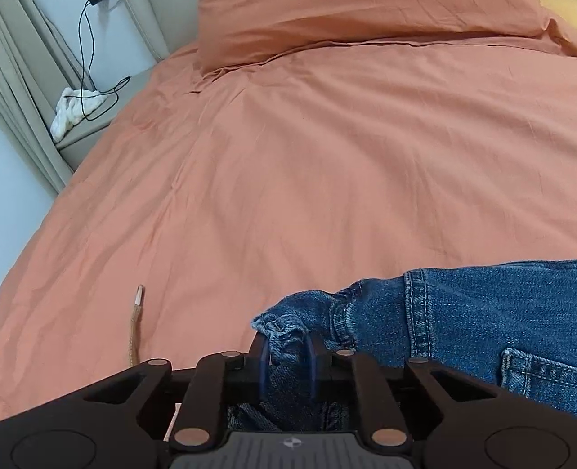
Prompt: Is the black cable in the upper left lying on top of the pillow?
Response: No, it is not.

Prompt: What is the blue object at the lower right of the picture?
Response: A denim garment

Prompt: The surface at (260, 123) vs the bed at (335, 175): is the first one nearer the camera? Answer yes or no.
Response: no

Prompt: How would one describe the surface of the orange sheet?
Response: The sheet is a plain solid colour with soft wrinkles.

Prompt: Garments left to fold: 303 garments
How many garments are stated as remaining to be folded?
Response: 303 garments

